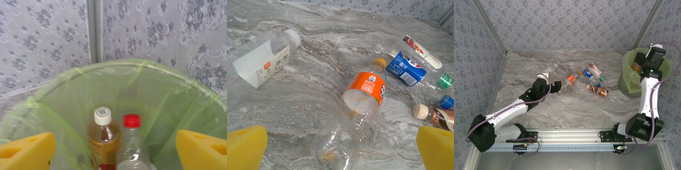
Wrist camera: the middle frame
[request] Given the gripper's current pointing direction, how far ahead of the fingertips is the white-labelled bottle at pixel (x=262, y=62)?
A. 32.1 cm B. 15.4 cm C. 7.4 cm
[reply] B
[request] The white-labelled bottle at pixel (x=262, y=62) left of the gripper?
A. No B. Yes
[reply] B
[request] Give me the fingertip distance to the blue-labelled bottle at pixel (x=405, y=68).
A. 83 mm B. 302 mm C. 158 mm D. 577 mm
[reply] B
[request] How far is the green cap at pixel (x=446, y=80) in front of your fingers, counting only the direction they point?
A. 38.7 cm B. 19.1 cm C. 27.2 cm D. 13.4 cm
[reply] C
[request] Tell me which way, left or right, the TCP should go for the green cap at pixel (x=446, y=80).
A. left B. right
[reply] B
